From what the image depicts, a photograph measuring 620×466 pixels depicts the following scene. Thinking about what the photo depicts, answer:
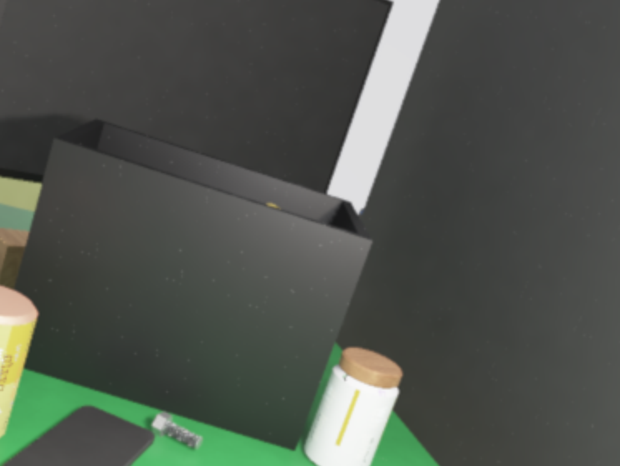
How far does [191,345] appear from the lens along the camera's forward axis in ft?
2.663

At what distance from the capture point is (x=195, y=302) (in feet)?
2.634

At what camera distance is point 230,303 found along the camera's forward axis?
80.5 centimetres

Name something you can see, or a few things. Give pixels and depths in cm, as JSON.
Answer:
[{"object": "monitor", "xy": [163, 37], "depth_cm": 110.7}, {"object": "phone", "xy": [78, 458], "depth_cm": 67.3}, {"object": "jar", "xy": [353, 413], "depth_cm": 80.0}]

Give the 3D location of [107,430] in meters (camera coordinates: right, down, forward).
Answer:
(-0.174, 0.169, 0.733)

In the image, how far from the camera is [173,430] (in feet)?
2.520

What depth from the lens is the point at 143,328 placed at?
0.806 meters

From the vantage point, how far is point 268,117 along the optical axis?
4.143 ft

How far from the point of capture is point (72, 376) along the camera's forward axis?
81.2cm

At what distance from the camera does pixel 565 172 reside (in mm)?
1057
